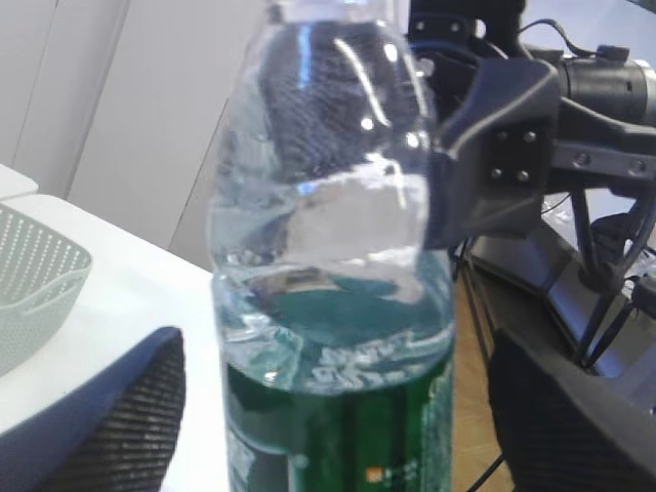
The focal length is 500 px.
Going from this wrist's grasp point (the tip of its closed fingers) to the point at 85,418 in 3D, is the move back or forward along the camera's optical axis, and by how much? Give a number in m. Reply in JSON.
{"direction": "back", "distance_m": 0.041}

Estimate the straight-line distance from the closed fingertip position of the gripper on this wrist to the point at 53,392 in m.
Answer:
0.41

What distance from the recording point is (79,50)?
161.6 centimetres

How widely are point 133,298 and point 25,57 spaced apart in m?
1.14

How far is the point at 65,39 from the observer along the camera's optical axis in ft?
5.01

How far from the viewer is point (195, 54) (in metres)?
1.80

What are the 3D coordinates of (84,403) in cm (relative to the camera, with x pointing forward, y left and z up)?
(8.5, 4.0, -2.9)

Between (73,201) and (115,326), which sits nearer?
(115,326)

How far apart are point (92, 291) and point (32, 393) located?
7.11 inches

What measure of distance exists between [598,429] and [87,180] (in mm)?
2175

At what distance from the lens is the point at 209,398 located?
0.51 m

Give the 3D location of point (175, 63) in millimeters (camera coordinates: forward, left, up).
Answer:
(1812, 544, 593)

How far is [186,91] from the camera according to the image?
72.65 inches

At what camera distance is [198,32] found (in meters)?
1.77

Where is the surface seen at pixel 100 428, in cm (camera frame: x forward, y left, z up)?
(8.0, 3.6, -3.2)

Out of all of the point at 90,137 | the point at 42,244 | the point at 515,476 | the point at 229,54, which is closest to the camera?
the point at 515,476

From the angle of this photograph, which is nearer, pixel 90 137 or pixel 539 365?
pixel 539 365

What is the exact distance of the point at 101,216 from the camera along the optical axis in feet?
6.73

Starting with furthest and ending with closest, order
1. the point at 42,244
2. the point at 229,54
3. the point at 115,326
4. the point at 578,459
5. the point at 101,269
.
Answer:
the point at 229,54
the point at 101,269
the point at 115,326
the point at 42,244
the point at 578,459

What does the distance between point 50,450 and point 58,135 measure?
1.92 metres

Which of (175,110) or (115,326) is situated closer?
(115,326)

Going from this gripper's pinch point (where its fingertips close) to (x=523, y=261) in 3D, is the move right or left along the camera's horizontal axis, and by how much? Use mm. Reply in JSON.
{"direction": "right", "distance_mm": 1613}

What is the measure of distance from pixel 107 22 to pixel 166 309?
4.629 feet

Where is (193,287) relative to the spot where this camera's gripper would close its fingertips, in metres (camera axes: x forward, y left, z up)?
(0.574, 0.188, -0.049)

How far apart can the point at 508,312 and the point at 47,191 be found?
3.10 metres

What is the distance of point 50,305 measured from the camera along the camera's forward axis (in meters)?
0.42

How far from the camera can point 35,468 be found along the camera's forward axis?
6.6cm
